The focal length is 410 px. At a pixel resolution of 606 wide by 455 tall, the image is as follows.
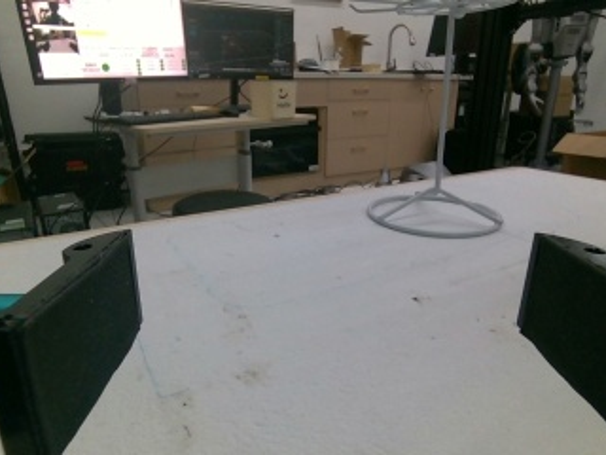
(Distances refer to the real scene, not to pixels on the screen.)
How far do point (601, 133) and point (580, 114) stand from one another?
210.2 centimetres

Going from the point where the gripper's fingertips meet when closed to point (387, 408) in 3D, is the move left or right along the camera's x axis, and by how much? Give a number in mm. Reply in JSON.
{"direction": "right", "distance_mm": 32}

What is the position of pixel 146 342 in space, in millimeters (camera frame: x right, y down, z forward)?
(-88, 64, 227)

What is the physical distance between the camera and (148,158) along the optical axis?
2431 millimetres

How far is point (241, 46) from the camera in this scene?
1.88 meters

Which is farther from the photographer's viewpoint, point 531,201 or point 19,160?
point 19,160

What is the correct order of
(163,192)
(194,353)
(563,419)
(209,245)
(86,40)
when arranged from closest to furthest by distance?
(563,419) → (194,353) → (209,245) → (86,40) → (163,192)

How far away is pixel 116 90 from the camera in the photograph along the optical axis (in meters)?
1.64

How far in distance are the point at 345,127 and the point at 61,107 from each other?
6.397 ft

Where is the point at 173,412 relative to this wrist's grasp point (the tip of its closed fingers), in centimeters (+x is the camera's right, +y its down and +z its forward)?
(-6.3, 7.4, 6.5)

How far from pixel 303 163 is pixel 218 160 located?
42.90 inches

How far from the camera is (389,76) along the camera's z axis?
302.3 centimetres

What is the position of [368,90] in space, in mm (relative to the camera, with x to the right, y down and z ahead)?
(473, -1003, 3020)

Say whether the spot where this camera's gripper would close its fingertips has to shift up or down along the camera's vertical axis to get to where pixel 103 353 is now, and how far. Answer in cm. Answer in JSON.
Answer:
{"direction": "down", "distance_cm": 1.7}

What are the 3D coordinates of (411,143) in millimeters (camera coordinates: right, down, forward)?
(865, -673, 3317)

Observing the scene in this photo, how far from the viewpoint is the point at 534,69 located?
9.705 ft

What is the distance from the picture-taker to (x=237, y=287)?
290mm

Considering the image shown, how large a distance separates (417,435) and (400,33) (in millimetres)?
3585

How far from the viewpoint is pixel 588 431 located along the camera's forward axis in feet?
0.57

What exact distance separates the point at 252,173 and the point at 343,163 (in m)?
0.71

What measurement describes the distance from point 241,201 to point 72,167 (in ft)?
5.44

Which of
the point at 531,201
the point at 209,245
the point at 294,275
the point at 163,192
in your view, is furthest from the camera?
the point at 163,192

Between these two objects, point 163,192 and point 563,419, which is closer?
point 563,419

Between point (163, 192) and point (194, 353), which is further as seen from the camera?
point (163, 192)

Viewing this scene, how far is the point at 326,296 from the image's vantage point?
0.916ft

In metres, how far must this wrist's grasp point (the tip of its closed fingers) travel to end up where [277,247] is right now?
0.25

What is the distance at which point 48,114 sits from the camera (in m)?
2.62
